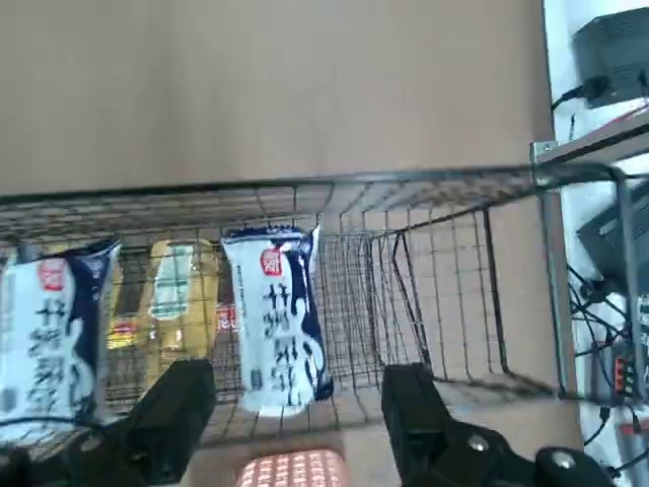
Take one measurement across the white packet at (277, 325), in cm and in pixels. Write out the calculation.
True size: about 9.2 cm
Edge pixels: (270, 227), (285, 414)
Size in the image = sqrt((285 - 270)^2 + (414 - 227)^2) = 188 px
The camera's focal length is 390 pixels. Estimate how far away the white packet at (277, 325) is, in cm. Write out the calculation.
Distance = focal length * true size / size in the image = 390 * 9.2 / 188 = 19.1 cm
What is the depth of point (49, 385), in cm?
17.8
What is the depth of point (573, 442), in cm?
59.7
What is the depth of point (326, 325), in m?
0.566
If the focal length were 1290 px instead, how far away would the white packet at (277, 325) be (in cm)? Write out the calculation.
Distance = focal length * true size / size in the image = 1290 * 9.2 / 188 = 63.1 cm
